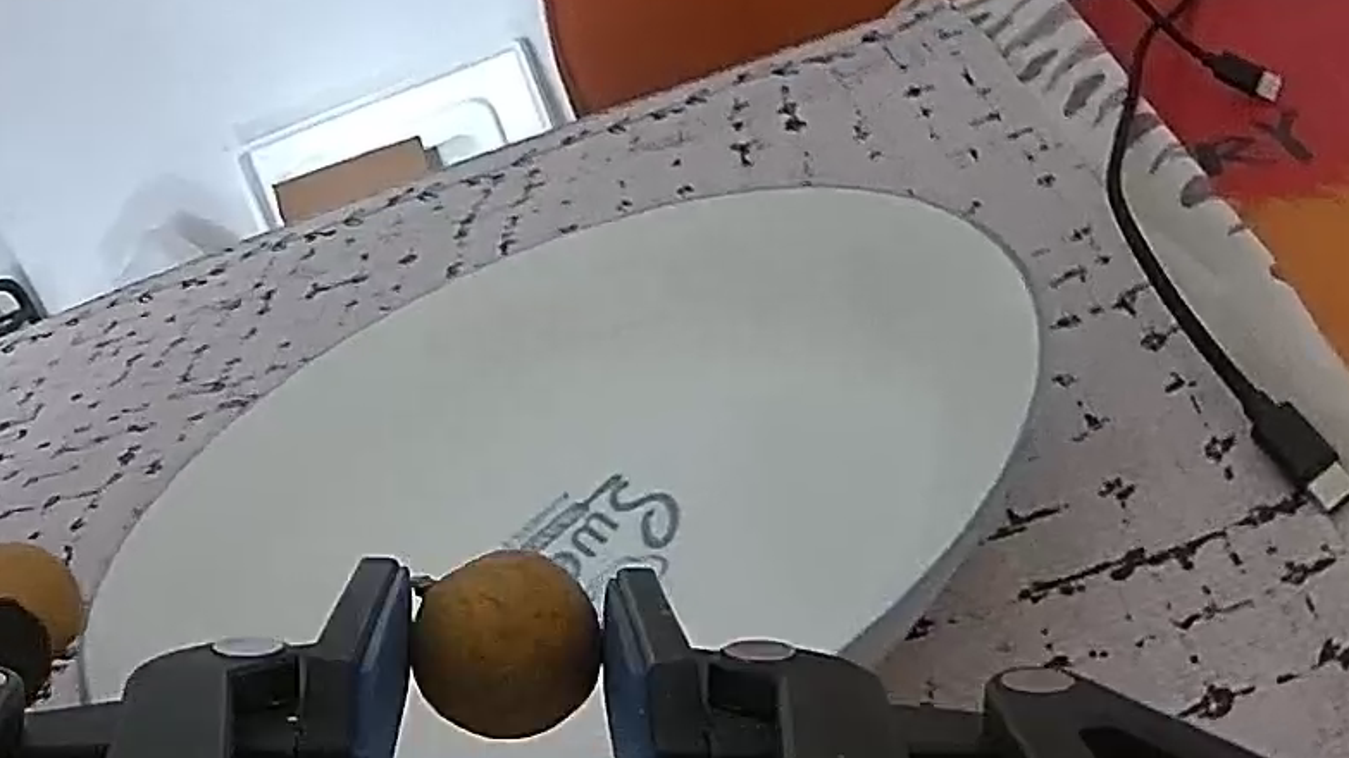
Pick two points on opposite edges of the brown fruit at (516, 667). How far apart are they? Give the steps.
Real size: about 1.8 cm
Endpoints: (460, 567), (550, 727)
Apparent size = sqrt((550 - 460)^2 + (727 - 567)^2) = 184 px
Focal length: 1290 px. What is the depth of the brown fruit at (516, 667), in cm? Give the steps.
Depth = focal length * real size / apparent size = 1290 * 1.8 / 184 = 12.6 cm
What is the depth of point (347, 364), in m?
0.339
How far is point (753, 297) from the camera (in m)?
0.305
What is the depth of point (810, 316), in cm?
28.9
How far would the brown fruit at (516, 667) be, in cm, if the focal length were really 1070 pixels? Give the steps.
Depth = focal length * real size / apparent size = 1070 * 1.8 / 184 = 10.5 cm
